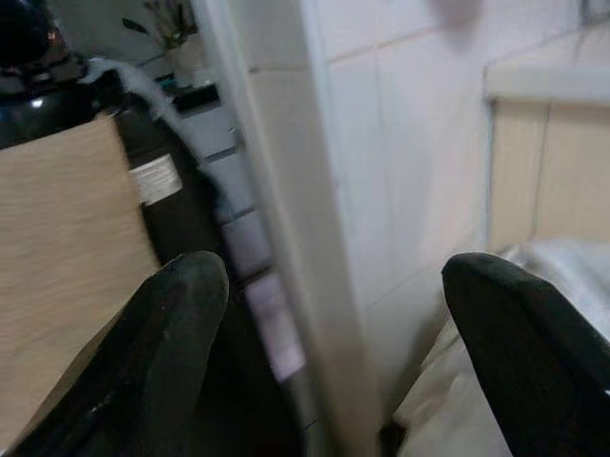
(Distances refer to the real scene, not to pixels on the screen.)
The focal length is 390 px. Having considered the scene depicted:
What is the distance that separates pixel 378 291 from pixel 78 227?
1.195 ft

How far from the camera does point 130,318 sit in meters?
0.068

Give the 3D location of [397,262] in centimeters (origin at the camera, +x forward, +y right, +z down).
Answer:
(47.4, 11.1, 4.0)

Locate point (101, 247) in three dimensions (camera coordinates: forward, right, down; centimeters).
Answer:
(46.8, -24.9, 2.1)

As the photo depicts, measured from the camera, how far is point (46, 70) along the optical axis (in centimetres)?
70.7

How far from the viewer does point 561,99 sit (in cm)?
39.3

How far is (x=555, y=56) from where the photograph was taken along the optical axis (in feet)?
1.509

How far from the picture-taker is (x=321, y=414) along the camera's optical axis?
869mm

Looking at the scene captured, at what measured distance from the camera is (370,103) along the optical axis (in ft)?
1.205

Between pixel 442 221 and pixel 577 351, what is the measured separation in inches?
17.92

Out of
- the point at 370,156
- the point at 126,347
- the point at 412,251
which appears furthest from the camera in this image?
the point at 412,251

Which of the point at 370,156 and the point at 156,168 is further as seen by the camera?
the point at 156,168

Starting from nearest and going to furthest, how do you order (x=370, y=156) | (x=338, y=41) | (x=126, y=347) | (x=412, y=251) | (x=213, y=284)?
(x=126, y=347)
(x=213, y=284)
(x=338, y=41)
(x=370, y=156)
(x=412, y=251)

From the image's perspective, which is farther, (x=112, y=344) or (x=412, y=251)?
(x=412, y=251)

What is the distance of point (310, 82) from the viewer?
1.091ft

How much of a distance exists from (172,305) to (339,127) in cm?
31.2

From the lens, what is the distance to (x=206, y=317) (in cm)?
8.9

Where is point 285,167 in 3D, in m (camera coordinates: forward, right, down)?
(0.456, -0.025, -0.074)

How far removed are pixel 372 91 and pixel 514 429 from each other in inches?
13.26

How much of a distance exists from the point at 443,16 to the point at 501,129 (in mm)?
166

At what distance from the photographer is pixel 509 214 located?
52.3 cm

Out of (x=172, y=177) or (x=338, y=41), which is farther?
(x=172, y=177)

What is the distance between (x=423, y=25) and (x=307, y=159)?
17.1 centimetres
